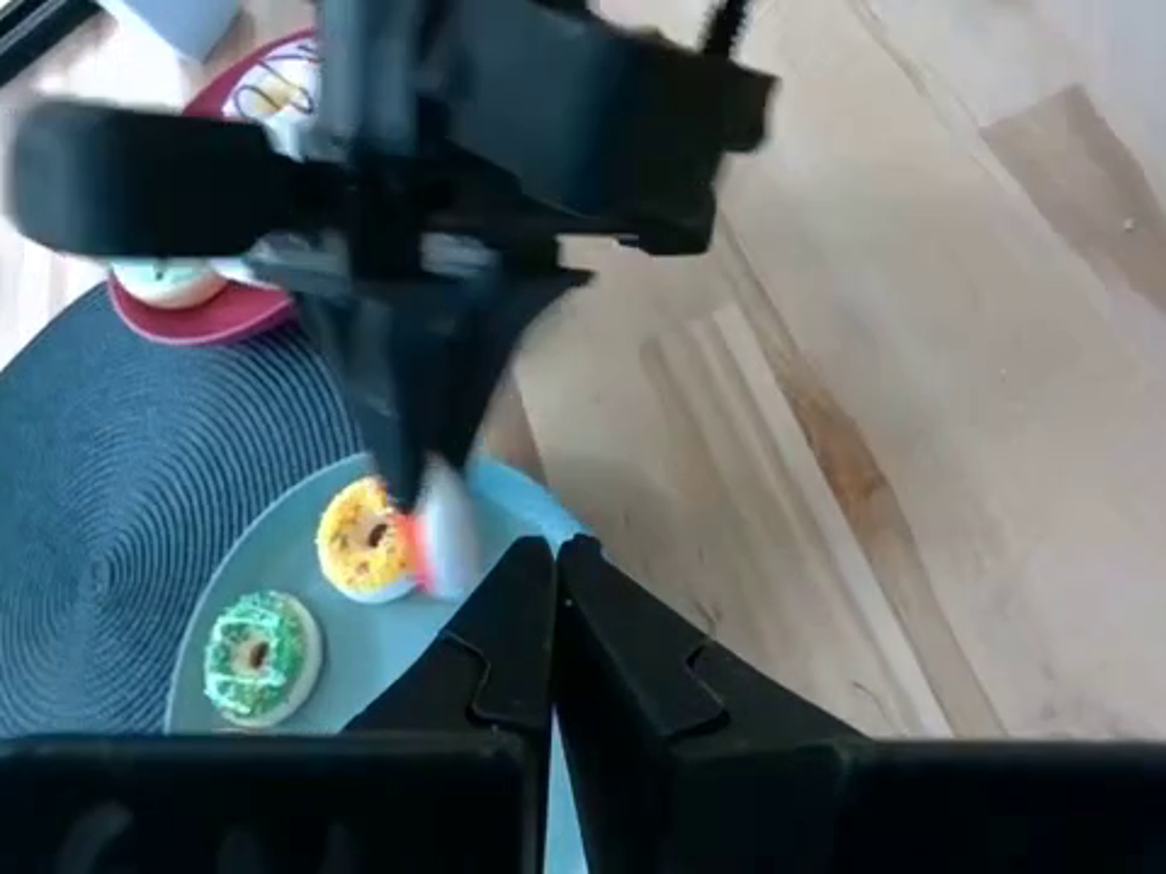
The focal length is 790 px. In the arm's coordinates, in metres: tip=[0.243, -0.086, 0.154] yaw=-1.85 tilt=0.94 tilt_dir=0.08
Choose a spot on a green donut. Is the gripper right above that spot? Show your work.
Green donut: at (265, 639)
Spot straight below the gripper: (751, 736)
Error right in the picture ≈ -0.168 m
Error up in the picture ≈ 0.043 m
Picture right, in the arm's axes = (cos(yaw), sin(yaw)) = (cos(-1.85), sin(-1.85)) = (-0.276, -0.961)
Picture up, in the arm's axes = (-sin(yaw), cos(yaw)) = (0.961, -0.276)
Move = error right * picture right + error up * picture up = -0.168 * (-0.276, -0.961) + 0.043 * (0.961, -0.276) = (0.088, 0.150) m
Goal = tip + move = (0.243, -0.086) + (0.088, 0.150) = (0.331, 0.064) m
Length of the move = sqrt(0.088^2 + 0.150^2) = 0.174 m
Lined up (within 0.02 m)? 0.174 >= 0.02, so no
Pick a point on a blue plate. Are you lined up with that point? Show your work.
Blue plate: at (377, 634)
Spot straight below the gripper: (751, 736)
Error right in the picture ≈ -0.129 m
Error up in the picture ≈ 0.044 m
Picture right, in the arm's axes = (cos(yaw), sin(yaw)) = (cos(-1.85), sin(-1.85)) = (-0.276, -0.961)
Picture up, in the arm's axes = (-sin(yaw), cos(yaw)) = (0.961, -0.276)
Move = error right * picture right + error up * picture up = -0.129 * (-0.276, -0.961) + 0.044 * (0.961, -0.276) = (0.078, 0.112) m
Goal = tip + move = (0.243, -0.086) + (0.078, 0.112) = (0.321, 0.026) m
Length of the move = sqrt(0.078^2 + 0.112^2) = 0.136 m
Lined up (within 0.02 m)? 0.136 >= 0.02, so no
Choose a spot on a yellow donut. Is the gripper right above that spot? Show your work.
Yellow donut: at (363, 554)
Spot straight below the gripper: (751, 736)
Error right in the picture ≈ -0.125 m
Error up in the picture ≈ 0.068 m
Picture right, in the arm's axes = (cos(yaw), sin(yaw)) = (cos(-1.85), sin(-1.85)) = (-0.276, -0.961)
Picture up, in the arm's axes = (-sin(yaw), cos(yaw)) = (0.961, -0.276)
Move = error right * picture right + error up * picture up = -0.125 * (-0.276, -0.961) + 0.068 * (0.961, -0.276) = (0.100, 0.101) m
Goal = tip + move = (0.243, -0.086) + (0.100, 0.101) = (0.343, 0.015) m
Length of the move = sqrt(0.100^2 + 0.101^2) = 0.142 m
Lined up (within 0.02 m)? 0.142 >= 0.02, so no
